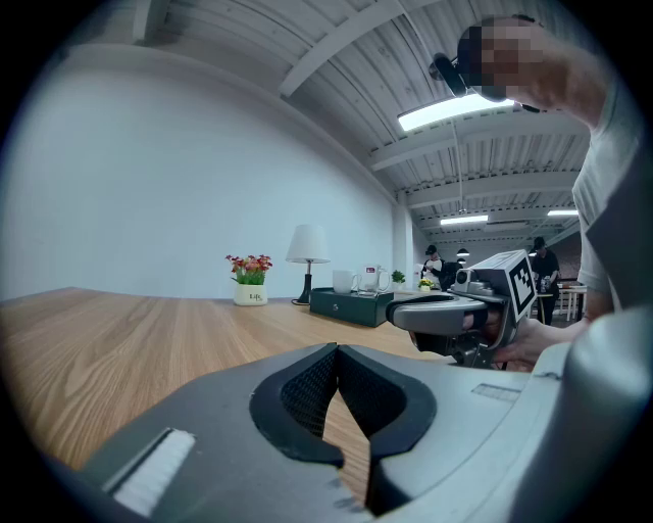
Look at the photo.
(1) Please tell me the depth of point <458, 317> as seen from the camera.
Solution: 5.1 inches
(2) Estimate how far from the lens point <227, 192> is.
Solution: 38.1 inches
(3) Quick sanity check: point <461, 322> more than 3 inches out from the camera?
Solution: yes
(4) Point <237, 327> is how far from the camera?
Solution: 11.9 inches
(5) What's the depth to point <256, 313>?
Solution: 17.5 inches
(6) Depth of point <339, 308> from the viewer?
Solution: 17.1 inches
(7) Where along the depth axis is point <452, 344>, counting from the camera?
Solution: 6.2 inches
